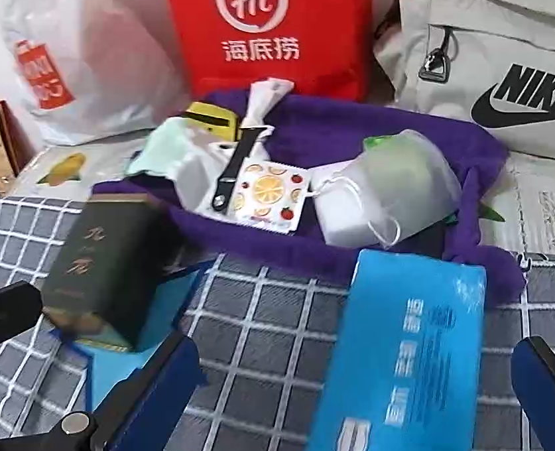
Depth of the spot at pixel [109, 16] from the viewer (centimeters)? Return JSON.
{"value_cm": 42.4}

How far into the scene is the spot at pixel [367, 99], counting from the camera (centimeters)? Return JSON.
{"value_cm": 50.6}

how far is the spot at pixel [467, 213] from the spot at pixel [279, 252] in real life
(in centimeters) Return JSON.
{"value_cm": 15.9}

Find the distance between the spot at pixel [109, 16] and the spot at pixel [550, 112]. (in centimeters) Return JSON.
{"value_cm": 51.8}

How far does the spot at pixel [467, 213] lie from the point of view of this shot (centimeters)? Return JSON.
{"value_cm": 31.2}

Check whether the distance from the camera to the spot at pixel [279, 252] is below 64 centimeters. Return JSON.
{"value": true}

the spot at pixel [548, 364] or the spot at pixel [550, 112] nearer to camera
Return JSON.
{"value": "spot at pixel [548, 364]"}

